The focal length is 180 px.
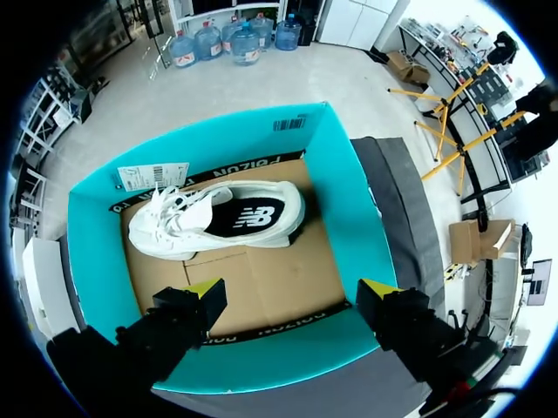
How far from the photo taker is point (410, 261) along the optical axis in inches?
13.02

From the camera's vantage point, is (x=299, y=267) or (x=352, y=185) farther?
(x=299, y=267)

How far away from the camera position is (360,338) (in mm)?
166

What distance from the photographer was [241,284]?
0.27 meters

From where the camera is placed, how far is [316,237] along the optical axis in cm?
30.4

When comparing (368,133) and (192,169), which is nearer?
(192,169)

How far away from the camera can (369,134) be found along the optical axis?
1316mm

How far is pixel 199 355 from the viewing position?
0.594 ft

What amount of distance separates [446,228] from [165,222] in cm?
198.2

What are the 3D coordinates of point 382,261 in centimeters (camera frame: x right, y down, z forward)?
(9.4, 4.9, 16.9)

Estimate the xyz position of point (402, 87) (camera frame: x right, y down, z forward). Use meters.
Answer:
(1.424, -1.638, 1.612)

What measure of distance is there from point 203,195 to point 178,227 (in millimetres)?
51

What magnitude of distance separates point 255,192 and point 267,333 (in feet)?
0.72

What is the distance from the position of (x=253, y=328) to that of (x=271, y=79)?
1742 millimetres

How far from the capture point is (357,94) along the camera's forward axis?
1413 mm

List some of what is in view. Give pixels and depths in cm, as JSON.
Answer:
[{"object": "paper tag", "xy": [153, 177], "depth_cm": 20.7}, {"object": "teal shoebox", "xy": [350, 226], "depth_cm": 22.2}, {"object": "white shoe", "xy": [217, 219], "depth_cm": 24.8}]

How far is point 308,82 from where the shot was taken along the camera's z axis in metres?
1.35

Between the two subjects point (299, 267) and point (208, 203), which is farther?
point (299, 267)
